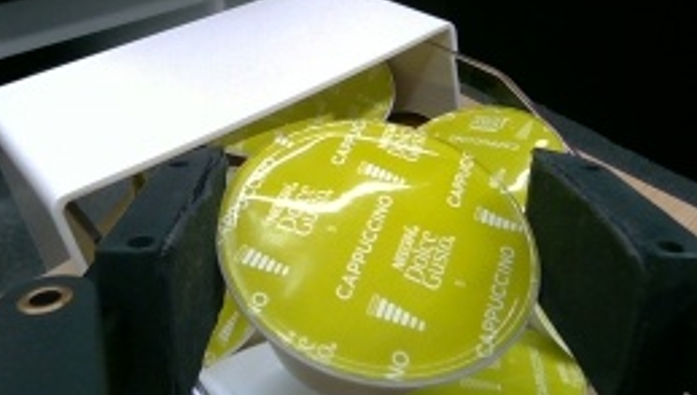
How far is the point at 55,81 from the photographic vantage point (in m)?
0.164

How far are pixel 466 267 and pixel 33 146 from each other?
0.112 meters

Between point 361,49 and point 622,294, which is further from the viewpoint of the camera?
point 361,49

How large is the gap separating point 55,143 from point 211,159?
72 millimetres

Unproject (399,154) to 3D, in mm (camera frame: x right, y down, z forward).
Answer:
(8, -7, 97)

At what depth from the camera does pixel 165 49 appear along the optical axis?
18.0 centimetres

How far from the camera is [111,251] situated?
0.224 ft

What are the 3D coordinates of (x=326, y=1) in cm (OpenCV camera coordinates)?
(-0.8, -7.2, 21.0)

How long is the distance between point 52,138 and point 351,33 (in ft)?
0.320

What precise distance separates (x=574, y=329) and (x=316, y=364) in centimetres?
3.8

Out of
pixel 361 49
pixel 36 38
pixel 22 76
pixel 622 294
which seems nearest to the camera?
pixel 622 294

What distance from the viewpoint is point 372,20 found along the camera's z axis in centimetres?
19.9

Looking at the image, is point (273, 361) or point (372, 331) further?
point (273, 361)

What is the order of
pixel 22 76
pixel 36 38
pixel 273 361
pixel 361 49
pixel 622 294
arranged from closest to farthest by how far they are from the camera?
pixel 622 294
pixel 273 361
pixel 361 49
pixel 36 38
pixel 22 76

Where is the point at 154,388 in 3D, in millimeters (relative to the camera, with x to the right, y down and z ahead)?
(-24, 24, 74)

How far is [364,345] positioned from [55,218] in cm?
8.5

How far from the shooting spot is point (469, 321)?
0.274 ft

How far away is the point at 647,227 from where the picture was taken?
7.6 centimetres

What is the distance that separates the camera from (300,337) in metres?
0.080

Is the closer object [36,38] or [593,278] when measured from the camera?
[593,278]

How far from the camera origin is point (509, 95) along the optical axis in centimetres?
18.5

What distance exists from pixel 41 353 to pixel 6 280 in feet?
4.714

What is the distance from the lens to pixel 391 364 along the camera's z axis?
3.09 inches
